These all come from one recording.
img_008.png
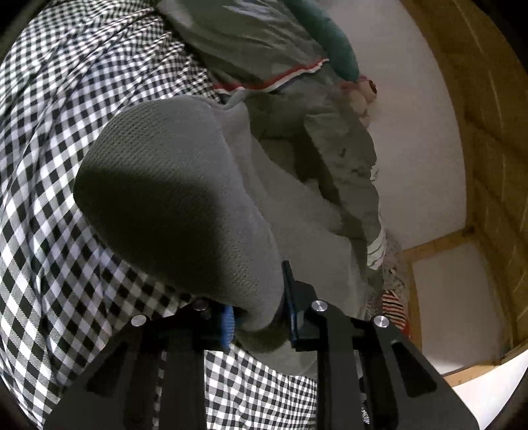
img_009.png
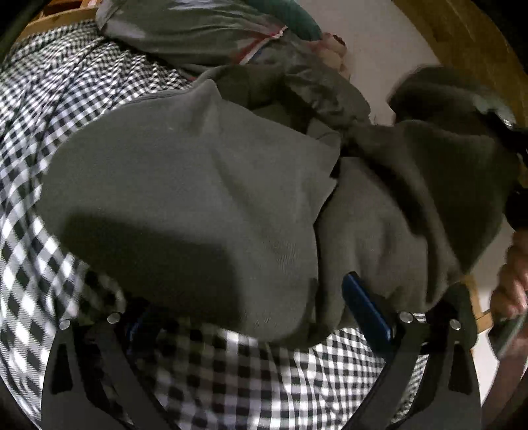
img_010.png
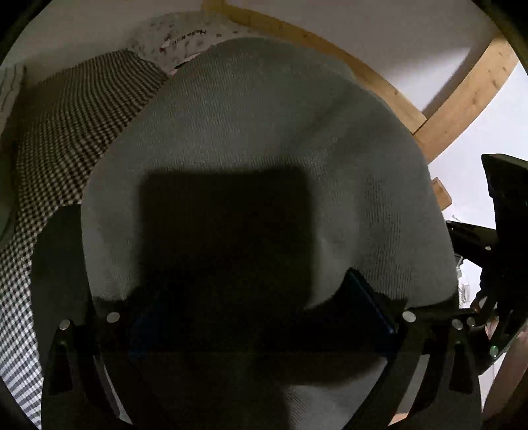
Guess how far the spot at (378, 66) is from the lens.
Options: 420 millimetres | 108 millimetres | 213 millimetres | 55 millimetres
420 millimetres
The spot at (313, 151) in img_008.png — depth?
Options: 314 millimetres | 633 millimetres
314 millimetres
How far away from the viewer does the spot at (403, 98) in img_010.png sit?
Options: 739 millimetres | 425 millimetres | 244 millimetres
425 millimetres
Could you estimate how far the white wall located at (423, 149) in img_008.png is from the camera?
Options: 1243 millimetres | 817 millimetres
817 millimetres
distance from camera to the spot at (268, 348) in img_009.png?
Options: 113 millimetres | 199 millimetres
113 millimetres
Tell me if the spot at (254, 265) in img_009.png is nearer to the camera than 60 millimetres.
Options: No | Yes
No
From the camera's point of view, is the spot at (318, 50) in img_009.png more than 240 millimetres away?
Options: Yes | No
Yes
